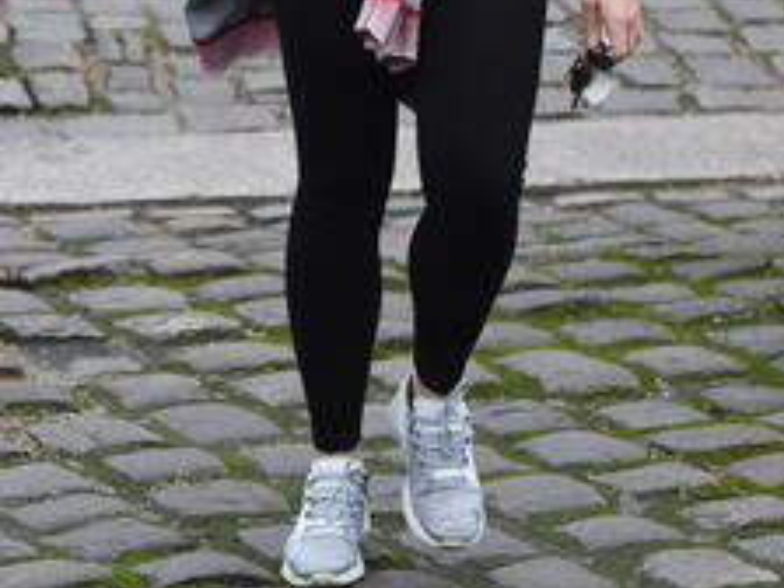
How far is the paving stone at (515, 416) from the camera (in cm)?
533.6
